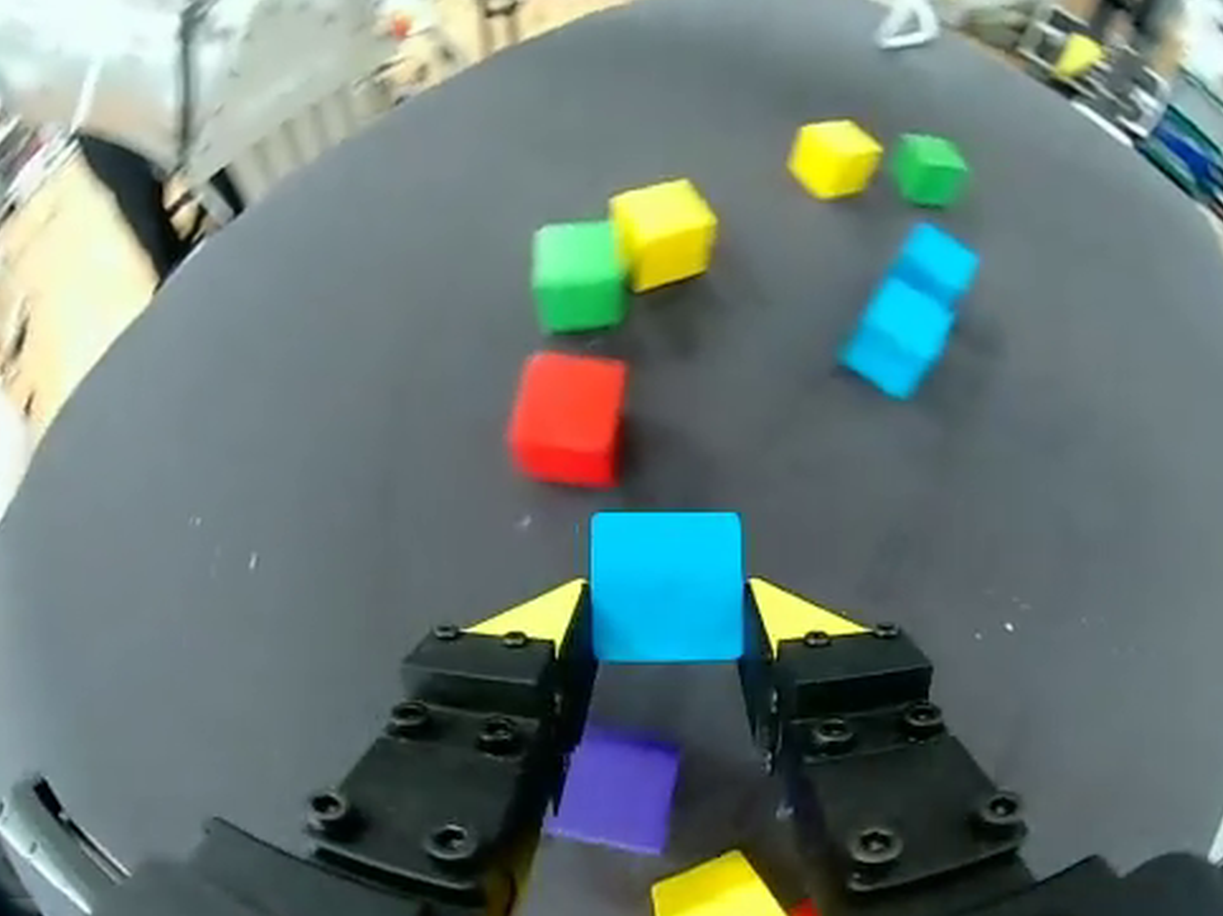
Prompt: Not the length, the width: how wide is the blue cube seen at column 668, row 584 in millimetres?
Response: about 30 millimetres

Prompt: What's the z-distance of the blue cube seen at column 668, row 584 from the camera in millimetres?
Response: about 98 millimetres

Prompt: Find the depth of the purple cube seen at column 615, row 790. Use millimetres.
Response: about 103 millimetres

